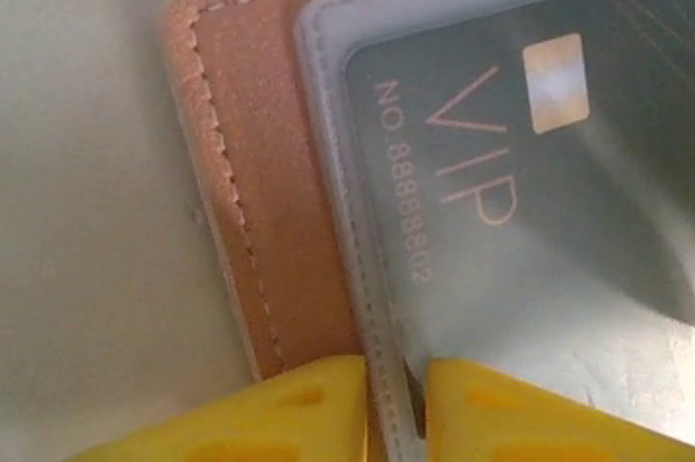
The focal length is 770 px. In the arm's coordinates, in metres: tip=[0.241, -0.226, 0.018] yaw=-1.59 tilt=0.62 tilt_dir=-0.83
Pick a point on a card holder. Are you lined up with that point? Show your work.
Card holder: pixel (247, 189)
Where the gripper would land if lowered straight down: (395, 395)
Gap right in the image ≈ -0.019 m
Gap up in the image ≈ 0.027 m
Image right, in the arm's axes = (cos(yaw), sin(yaw)) = (cos(-1.59), sin(-1.59)) = (-0.019, -1.000)
Image up, in the arm's axes = (-sin(yaw), cos(yaw)) = (1.000, -0.019)
Move = gap right · image right + gap up · image up = -0.019 · (-0.019, -1.000) + 0.027 · (1.000, -0.019) = (0.027, 0.018) m
Target = tip + move = (0.241, -0.226) + (0.027, 0.018) = (0.268, -0.208) m
Length of the move = √(0.027² + 0.018²) = 0.032 m
Lined up (within 0.02 m)? 0.032 ≥ 0.02, so no
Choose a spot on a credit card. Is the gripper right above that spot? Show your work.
Credit card: pixel (556, 228)
Where the gripper would land if lowered straight down: (395, 395)
Gap right in the image ≈ 0.022 m
Gap up in the image ≈ 0.019 m
Image right, in the arm's axes = (cos(yaw), sin(yaw)) = (cos(-1.59), sin(-1.59)) = (-0.019, -1.000)
Image up, in the arm's axes = (-sin(yaw), cos(yaw)) = (1.000, -0.019)
Move = gap right · image right + gap up · image up = 0.022 · (-0.019, -1.000) + 0.019 · (1.000, -0.019) = (0.019, -0.022) m
Target = tip + move = (0.241, -0.226) + (0.019, -0.022) = (0.260, -0.248) m
Length of the move = √(0.019² + (-0.022)²) = 0.029 m
Lined up (within 0.02 m)? 0.029 ≥ 0.02, so no
